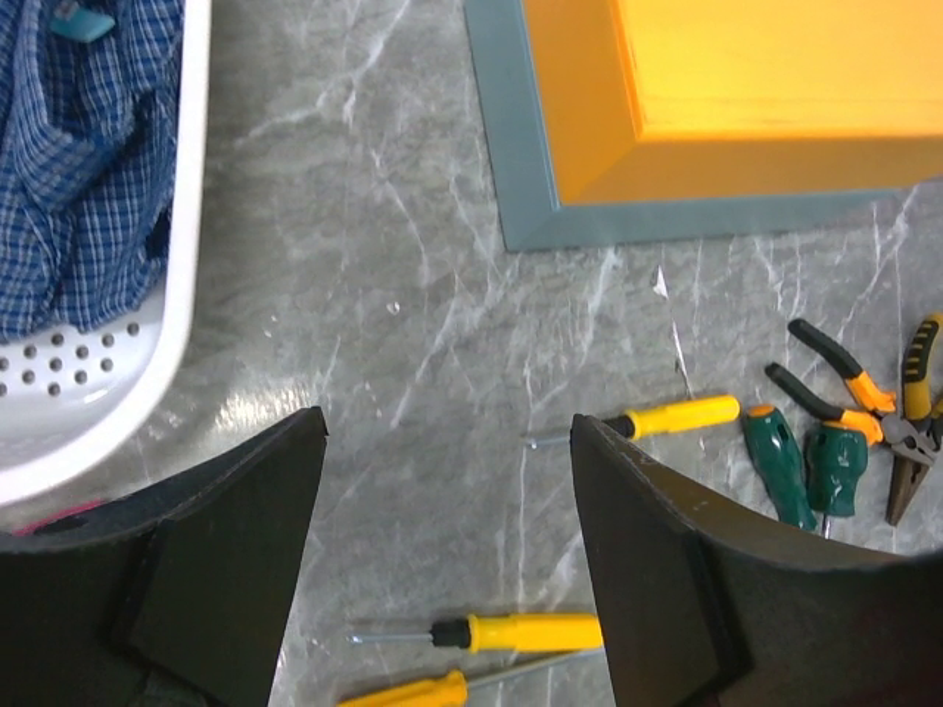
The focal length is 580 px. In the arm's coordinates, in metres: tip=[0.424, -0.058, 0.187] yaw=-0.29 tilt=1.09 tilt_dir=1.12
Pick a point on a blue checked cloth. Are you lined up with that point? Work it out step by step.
Blue checked cloth: at (74, 177)
Spot straight below the gripper: (368, 443)
Gap right in the image: about -0.134 m
Gap up in the image: about 0.105 m
Image right, in the arm's axes = (cos(yaw), sin(yaw)) = (cos(-0.29), sin(-0.29)) = (0.958, -0.286)
Image up, in the arm's axes = (-sin(yaw), cos(yaw)) = (0.286, 0.958)
Move = gap right * image right + gap up * image up = -0.134 * (0.958, -0.286) + 0.105 * (0.286, 0.958) = (-0.098, 0.139) m
Target = tip + move = (0.424, -0.058) + (-0.098, 0.139) = (0.326, 0.081) m
Length of the move = sqrt((-0.098)^2 + 0.139^2) = 0.170 m
Lined up (within 0.02 m)? 0.170 >= 0.02, so no
